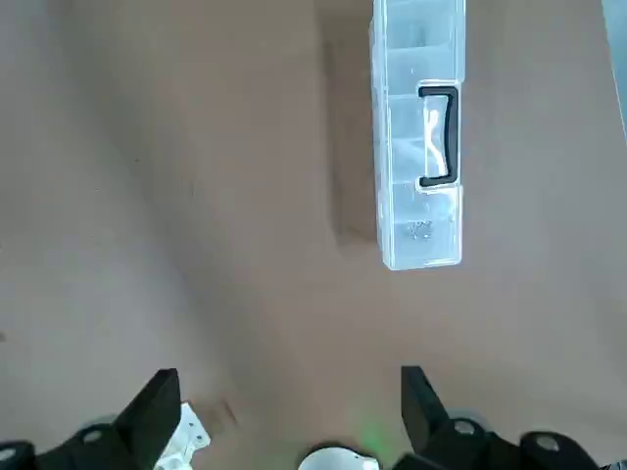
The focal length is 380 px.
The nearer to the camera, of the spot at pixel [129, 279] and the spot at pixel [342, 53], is the spot at pixel [342, 53].
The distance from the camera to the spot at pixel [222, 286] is sixty-six centimetres.
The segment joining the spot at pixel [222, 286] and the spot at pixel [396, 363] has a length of thirty-five centimetres.
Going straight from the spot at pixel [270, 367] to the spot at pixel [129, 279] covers thirty centimetres.
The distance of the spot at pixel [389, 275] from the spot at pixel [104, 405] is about sixty centimetres.
